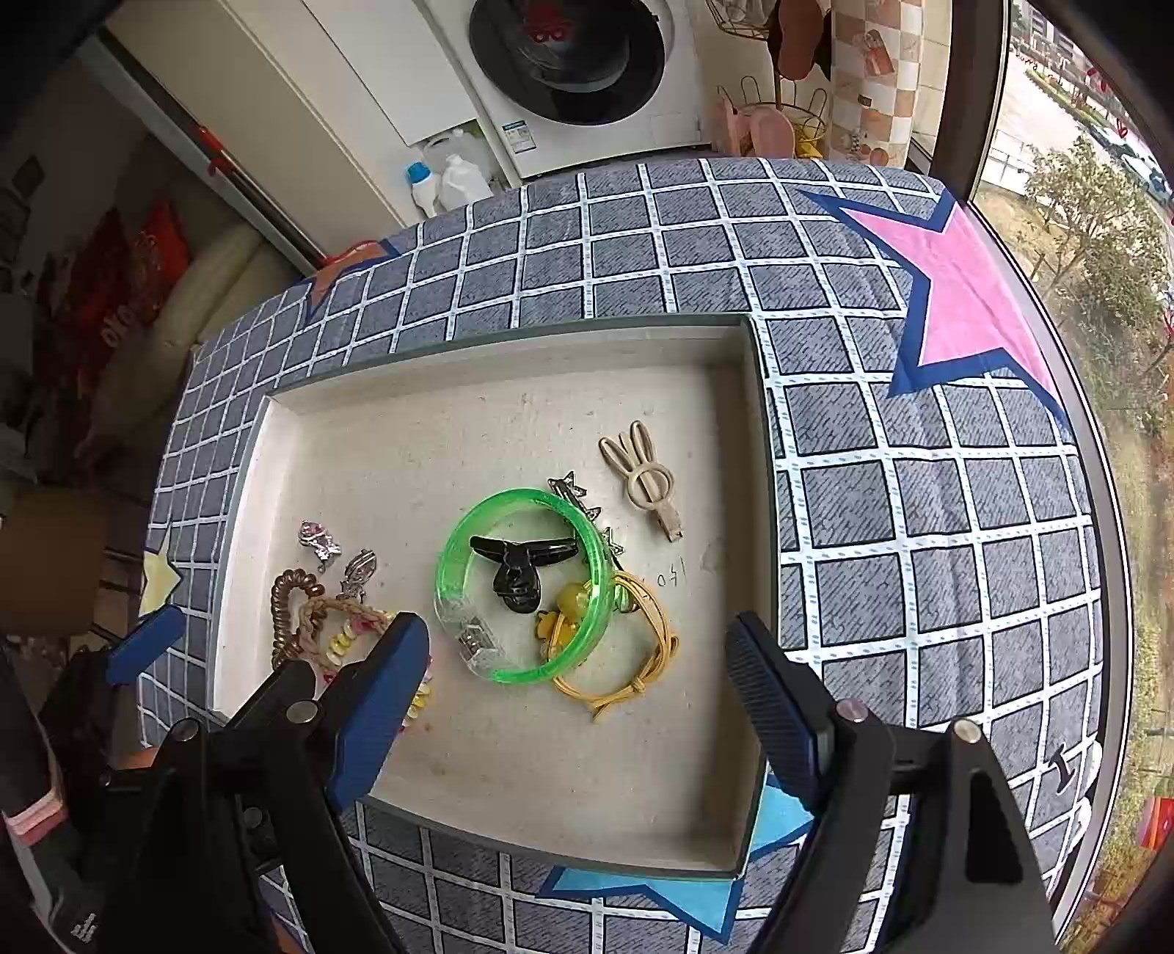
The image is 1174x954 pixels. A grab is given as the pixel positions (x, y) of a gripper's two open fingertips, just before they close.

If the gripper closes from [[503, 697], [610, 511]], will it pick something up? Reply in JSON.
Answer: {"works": true}

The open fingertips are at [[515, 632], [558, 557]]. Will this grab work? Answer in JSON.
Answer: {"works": false, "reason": "too_narrow"}

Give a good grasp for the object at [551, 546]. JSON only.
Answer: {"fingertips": [[503, 699], [605, 506]]}

